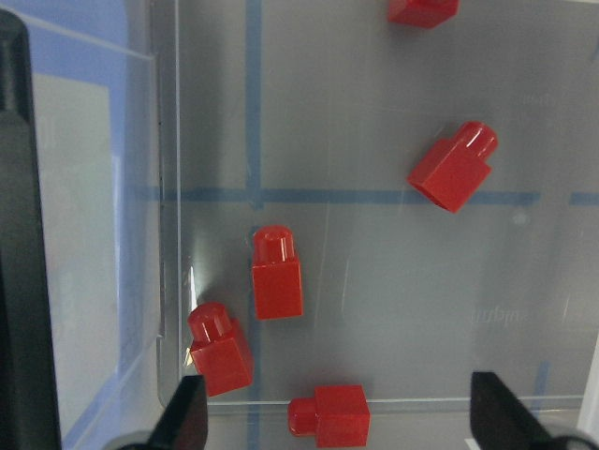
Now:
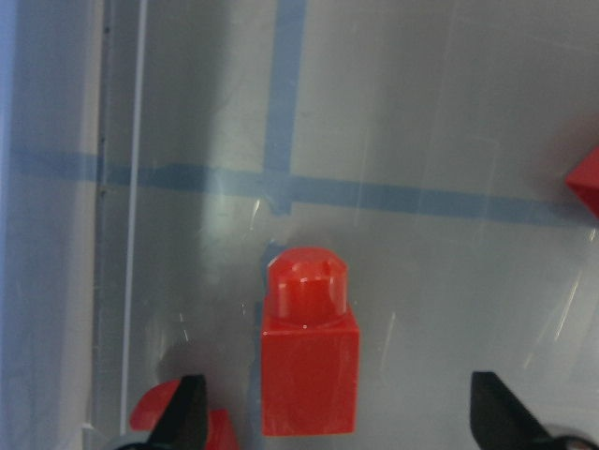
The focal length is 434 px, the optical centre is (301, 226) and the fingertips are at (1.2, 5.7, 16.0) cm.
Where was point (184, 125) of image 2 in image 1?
[203, 167]
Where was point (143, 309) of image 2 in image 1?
[188, 266]
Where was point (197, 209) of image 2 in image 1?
[213, 210]
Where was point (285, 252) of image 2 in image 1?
[261, 228]
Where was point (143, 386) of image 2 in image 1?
[190, 307]
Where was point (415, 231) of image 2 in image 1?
[328, 213]
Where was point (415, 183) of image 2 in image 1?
[325, 187]
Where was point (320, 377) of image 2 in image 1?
[282, 287]
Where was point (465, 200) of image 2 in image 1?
[353, 194]
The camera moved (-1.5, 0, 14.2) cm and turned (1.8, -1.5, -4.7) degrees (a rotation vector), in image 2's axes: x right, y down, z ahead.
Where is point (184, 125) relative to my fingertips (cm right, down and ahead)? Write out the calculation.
In image 1: (203, 167)
Lens distortion: small
With the camera's turn undone = (203, 167) rotated by (-1.8, 1.5, 4.7) degrees = (220, 174)
Disparity in y = 174 - 125 = 49 px
Pixels from centre = 174 - 226 = -52 px
Depth = (focal length * move down - pixels from centre * move ahead) / disparity = (434 * 0 - (-52) * 14.2) / 49 = (0 - (-738.4)) / 49 = 738.4 / 49 = 15.1 cm
Right of the camera = (x - centre x) * depth / focal length = (184 - 301) * 15.1 / 434 = -4.1 cm
Down from the camera = (y - centre y) * depth / focal length = (125 - 226) * 15.1 / 434 = -3.5 cm
Offset = (right, down, depth) - fingertips = (-4.1, -3.5, 15.1) - (1.2, 5.7, 16.0) = (-5.3, -9.2, -0.9) cm
Between the fingers? no
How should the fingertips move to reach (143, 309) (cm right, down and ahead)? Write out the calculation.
In image 1: (188, 266)
Lens distortion: small
With the camera's turn undone = (188, 266) rotated by (-1.8, 1.5, 4.7) degrees = (196, 271)
Disparity in x = 196 - 143 = 53 px
Pixels from centre = 196 - 301 = -105 px
Depth = (focal length * move right - pixels from centre * move ahead) / disparity = (434 * (-1.5) - (-105) * 14.2) / 53 = (-651 - (-1491)) / 53 = 840 / 53 = 15.8 cm
Right of the camera = (x - centre x) * depth / focal length = (143 - 301) * 15.8 / 434 = -5.8 cm
Down from the camera = (y - centre y) * depth / focal length = (309 - 226) * 15.8 / 434 = 3.0 cm
Offset = (right, down, depth) - fingertips = (-5.8, 3.0, 15.8) - (1.2, 5.7, 16.0) = (-7.0, -2.7, -0.2) cm
Between the fingers? no
